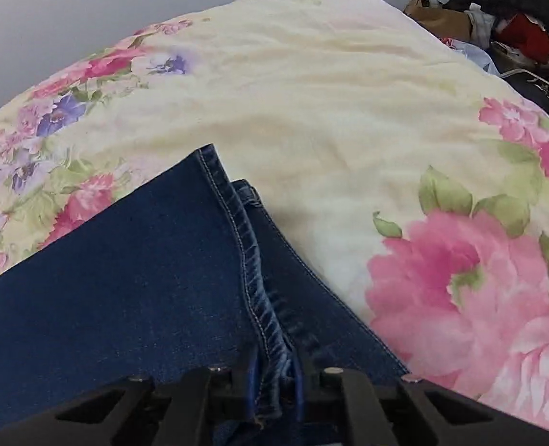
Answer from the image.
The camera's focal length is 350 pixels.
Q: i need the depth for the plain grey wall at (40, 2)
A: 117.5 centimetres.
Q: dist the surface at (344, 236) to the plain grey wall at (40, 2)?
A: 182.0 centimetres.
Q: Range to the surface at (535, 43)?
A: 126.1 centimetres.
